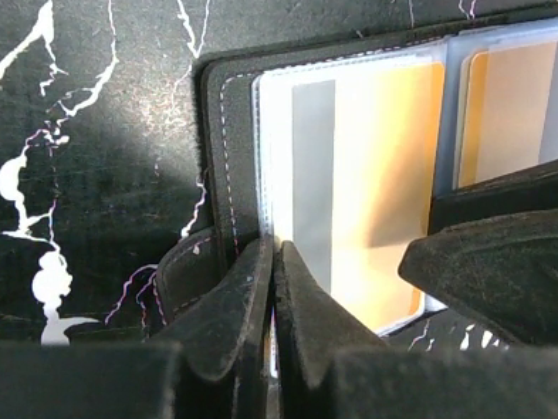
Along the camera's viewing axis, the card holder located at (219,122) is 13.0 centimetres out.
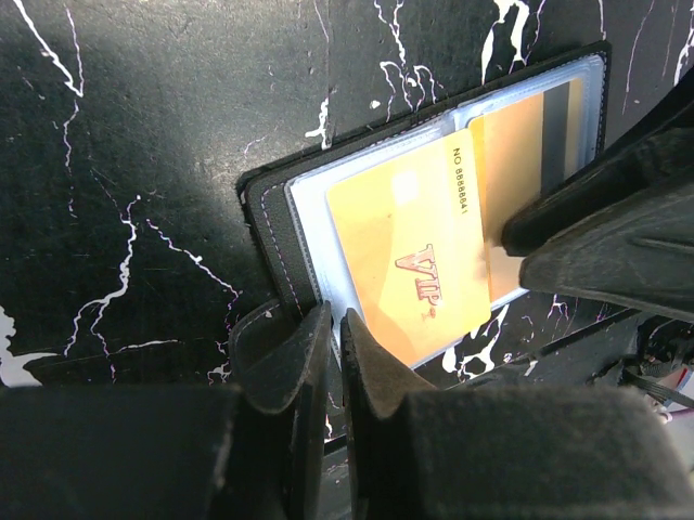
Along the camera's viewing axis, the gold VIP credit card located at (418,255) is 15.8 centimetres out.
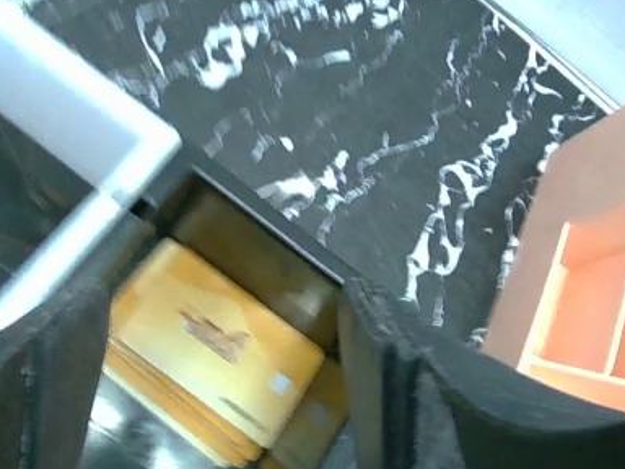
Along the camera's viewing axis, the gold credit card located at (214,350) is 28.9 centimetres out.
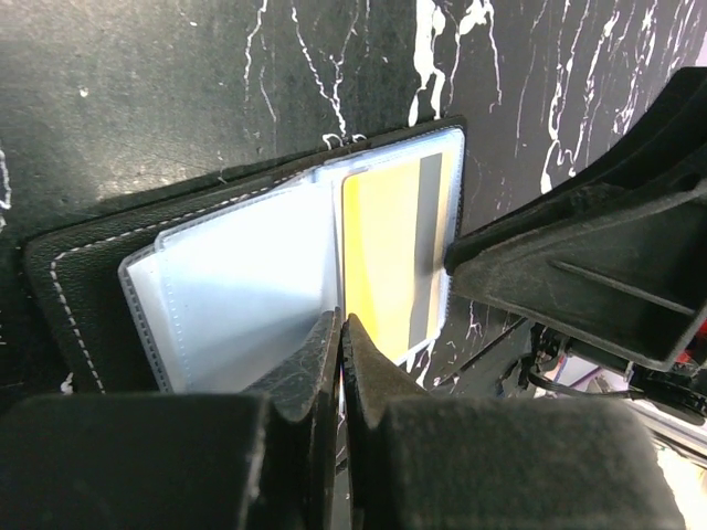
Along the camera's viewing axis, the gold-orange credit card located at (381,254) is 15.6 centimetres out.
